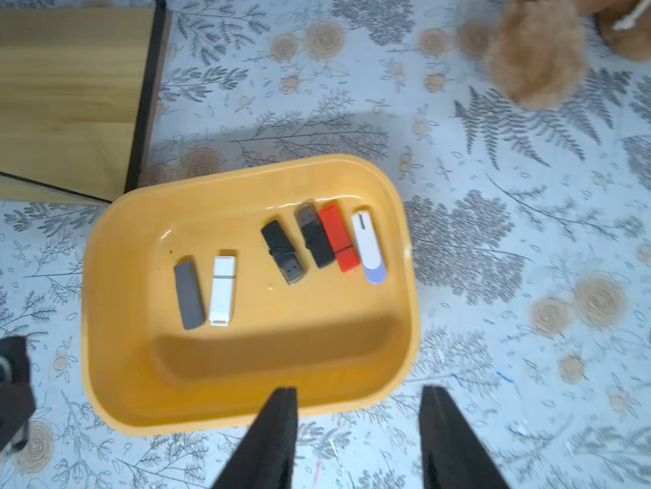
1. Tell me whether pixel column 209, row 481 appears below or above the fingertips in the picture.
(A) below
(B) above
A
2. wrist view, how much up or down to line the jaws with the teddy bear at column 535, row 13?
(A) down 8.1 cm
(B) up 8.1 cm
B
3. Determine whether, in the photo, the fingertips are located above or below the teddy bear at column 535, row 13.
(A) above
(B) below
B
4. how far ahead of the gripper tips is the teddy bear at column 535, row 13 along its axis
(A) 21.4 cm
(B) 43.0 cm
A
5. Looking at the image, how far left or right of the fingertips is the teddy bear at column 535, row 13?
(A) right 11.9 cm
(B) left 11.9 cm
A
